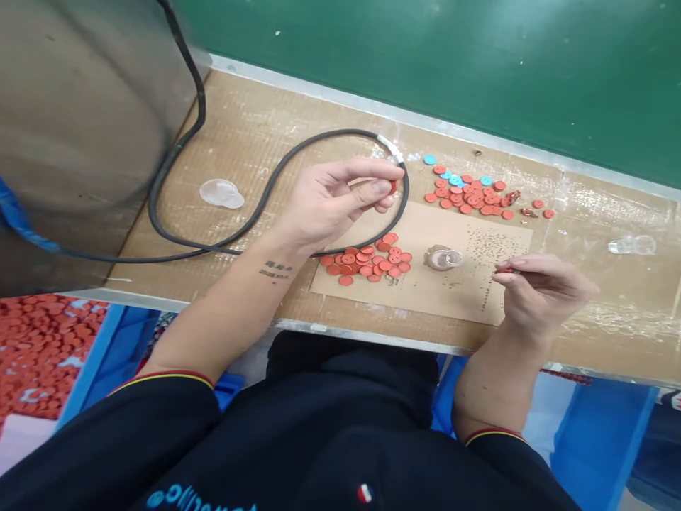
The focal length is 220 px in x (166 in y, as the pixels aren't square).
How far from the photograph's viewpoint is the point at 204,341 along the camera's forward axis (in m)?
0.229

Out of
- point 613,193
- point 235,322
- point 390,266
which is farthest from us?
point 613,193

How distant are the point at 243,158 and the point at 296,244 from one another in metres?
0.199

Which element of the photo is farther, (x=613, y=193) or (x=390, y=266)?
(x=613, y=193)

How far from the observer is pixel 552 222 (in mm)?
309

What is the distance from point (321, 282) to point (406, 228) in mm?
150

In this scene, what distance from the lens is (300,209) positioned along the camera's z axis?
178 millimetres

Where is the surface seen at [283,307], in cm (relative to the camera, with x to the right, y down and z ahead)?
(-7.1, 8.8, 29.4)

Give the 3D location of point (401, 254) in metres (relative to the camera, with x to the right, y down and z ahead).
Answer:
(0.083, -0.001, 0.291)

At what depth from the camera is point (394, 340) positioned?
11.61 inches

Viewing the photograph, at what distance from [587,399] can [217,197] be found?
100.7cm

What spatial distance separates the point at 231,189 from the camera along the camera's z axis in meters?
0.274

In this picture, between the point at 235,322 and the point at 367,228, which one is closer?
the point at 235,322

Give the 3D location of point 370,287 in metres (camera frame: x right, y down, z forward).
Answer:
(0.042, 0.057, 0.292)

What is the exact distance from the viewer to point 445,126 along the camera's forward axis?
31.4cm

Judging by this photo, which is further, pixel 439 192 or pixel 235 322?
pixel 439 192

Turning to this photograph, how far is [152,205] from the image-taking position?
28.6 cm

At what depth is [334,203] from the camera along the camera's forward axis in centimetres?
16.9

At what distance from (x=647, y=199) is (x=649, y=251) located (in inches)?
4.70

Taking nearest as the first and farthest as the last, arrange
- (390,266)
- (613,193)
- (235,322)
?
(235,322) < (390,266) < (613,193)

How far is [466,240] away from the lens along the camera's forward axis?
0.299 meters

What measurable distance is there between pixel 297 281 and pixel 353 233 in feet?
0.364

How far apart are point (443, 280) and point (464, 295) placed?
0.042m
